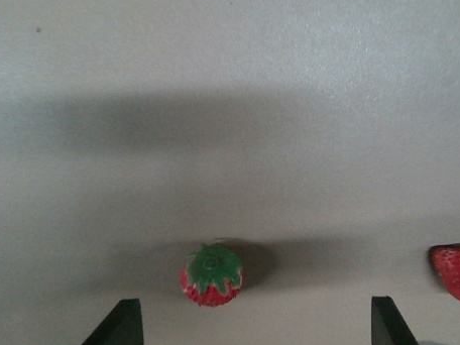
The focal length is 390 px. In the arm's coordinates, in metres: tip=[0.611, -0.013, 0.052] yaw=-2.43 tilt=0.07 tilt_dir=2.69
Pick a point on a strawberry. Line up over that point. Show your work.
Strawberry: pixel (212, 272)
Spot straight below the gripper: (259, 252)
Offset right in the image ≈ -0.024 m
Offset up in the image ≈ -0.003 m
Image right, in the arm's axes = (cos(yaw), sin(yaw)) = (cos(-2.43), sin(-2.43)) = (-0.757, -0.653)
Image up, in the arm's axes = (-sin(yaw), cos(yaw)) = (0.653, -0.757)
Move = offset right * image right + offset up * image up = -0.024 * (-0.757, -0.653) + (-0.003) * (0.653, -0.757) = (0.016, 0.018) m
Goal = tip + move = (0.611, -0.013) + (0.016, 0.018) = (0.627, 0.005) m
Distance to move = sqrt(0.016^2 + 0.018^2) = 0.024 m
Lined up before moving (within 0.02 m)? 0.024 >= 0.02, so no
